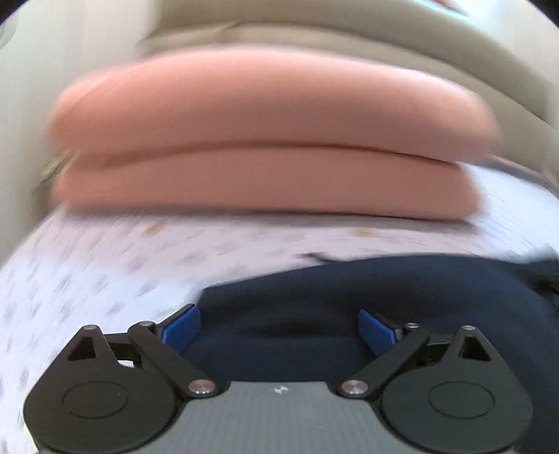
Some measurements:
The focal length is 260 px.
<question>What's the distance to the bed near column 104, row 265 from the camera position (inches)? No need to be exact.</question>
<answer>Roughly 8 inches from the viewpoint.</answer>
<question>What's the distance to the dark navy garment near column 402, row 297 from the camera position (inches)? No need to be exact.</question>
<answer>Roughly 6 inches from the viewpoint.</answer>
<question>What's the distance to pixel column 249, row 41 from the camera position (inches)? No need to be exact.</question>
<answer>Roughly 26 inches from the viewpoint.</answer>
